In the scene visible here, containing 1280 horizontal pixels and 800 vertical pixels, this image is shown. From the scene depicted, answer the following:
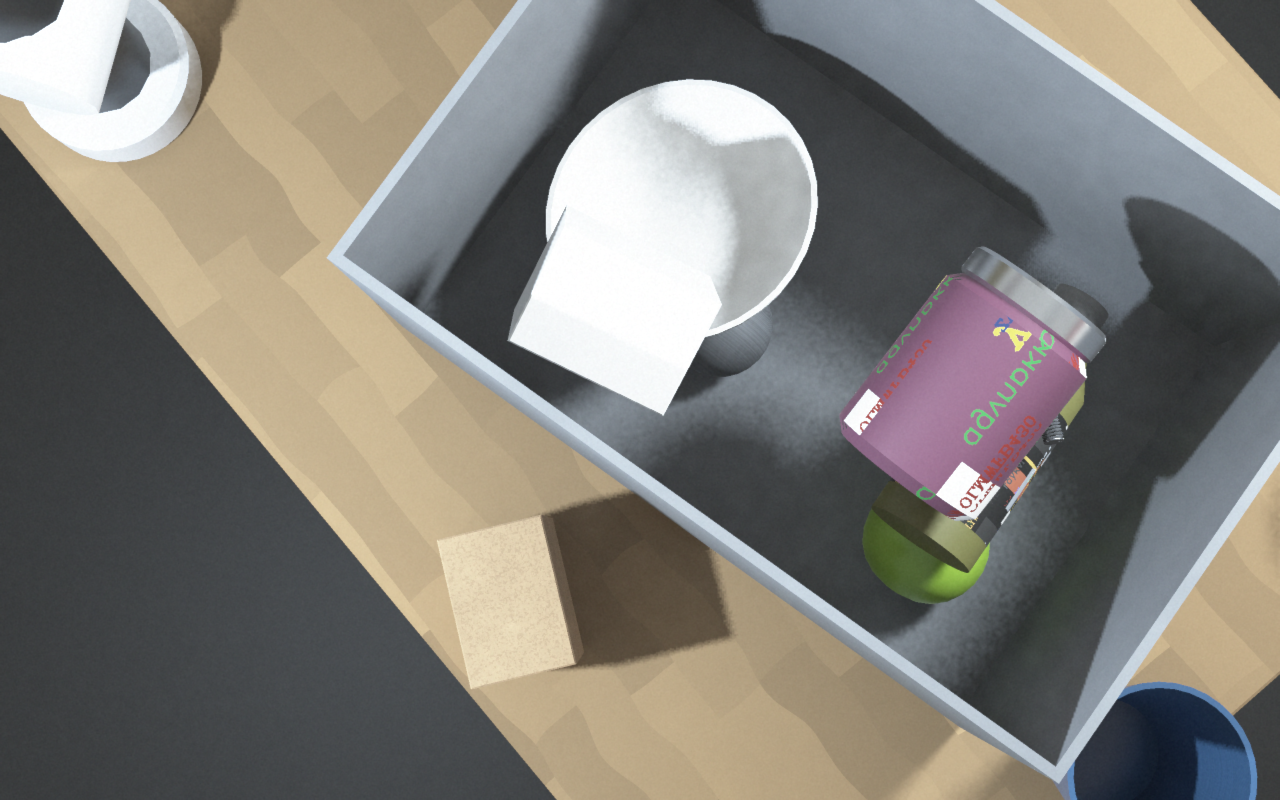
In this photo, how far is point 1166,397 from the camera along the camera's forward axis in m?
0.92

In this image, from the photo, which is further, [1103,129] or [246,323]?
[246,323]

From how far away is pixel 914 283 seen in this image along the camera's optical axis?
0.93 m

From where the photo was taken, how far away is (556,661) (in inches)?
32.05

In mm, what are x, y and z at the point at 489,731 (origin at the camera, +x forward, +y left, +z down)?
(1668, 152, 335)

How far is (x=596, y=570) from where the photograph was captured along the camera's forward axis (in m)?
0.92

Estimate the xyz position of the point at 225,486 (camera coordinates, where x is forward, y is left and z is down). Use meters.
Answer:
(1.692, 0.424, 0.089)

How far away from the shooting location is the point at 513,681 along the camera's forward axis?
0.91 metres

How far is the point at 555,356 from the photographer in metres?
0.75

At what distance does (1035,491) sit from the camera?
0.92 metres

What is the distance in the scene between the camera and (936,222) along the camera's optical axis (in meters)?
0.93

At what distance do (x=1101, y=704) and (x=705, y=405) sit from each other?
0.999 ft

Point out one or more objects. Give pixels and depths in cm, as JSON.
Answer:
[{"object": "cup", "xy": [1164, 750], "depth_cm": 89.3}, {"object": "bowl", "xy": [698, 186], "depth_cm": 88.6}]

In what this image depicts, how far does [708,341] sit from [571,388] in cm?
9.3

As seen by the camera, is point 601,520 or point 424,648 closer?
point 601,520

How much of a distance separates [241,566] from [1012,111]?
1.10 m

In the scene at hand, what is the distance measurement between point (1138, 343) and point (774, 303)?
0.20m
